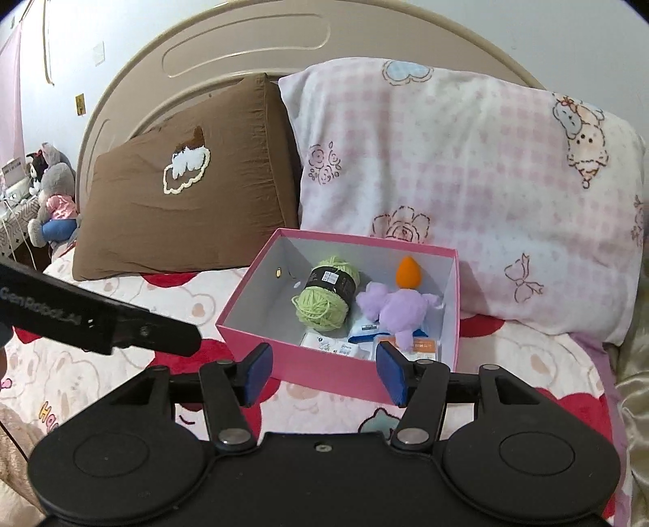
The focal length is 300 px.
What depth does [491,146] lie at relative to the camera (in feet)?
1.150

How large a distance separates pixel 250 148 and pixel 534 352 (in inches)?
22.80

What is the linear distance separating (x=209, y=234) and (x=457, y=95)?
0.490 meters

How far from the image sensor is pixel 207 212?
1.726ft

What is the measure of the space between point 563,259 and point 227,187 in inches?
22.56

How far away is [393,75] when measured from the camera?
36.2cm

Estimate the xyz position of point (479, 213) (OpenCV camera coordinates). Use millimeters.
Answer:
(234, -100, 400)

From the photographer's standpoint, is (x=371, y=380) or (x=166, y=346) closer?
(x=166, y=346)

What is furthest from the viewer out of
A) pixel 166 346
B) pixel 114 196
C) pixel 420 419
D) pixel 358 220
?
pixel 114 196

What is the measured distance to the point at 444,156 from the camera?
38.7 cm

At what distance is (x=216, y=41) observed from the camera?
0.445m

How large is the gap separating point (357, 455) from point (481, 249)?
1.436 ft

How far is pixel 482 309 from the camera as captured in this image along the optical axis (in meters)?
0.435

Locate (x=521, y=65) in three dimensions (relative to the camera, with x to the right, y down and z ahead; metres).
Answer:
(0.332, -0.362, 0.324)

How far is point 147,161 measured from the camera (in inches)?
22.49

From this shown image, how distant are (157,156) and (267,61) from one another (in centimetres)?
31.1

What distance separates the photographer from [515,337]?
0.403 m

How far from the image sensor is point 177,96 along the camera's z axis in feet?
1.775

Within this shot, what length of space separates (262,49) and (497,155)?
1.495 ft

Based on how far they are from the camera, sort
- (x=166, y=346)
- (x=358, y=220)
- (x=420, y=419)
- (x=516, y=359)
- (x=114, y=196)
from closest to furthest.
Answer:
(x=420, y=419), (x=166, y=346), (x=516, y=359), (x=358, y=220), (x=114, y=196)

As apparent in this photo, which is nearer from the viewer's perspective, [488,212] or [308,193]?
[488,212]

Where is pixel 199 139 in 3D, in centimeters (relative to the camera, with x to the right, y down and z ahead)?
(-23.6, -27.0, 49.6)

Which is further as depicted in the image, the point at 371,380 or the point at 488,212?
the point at 488,212
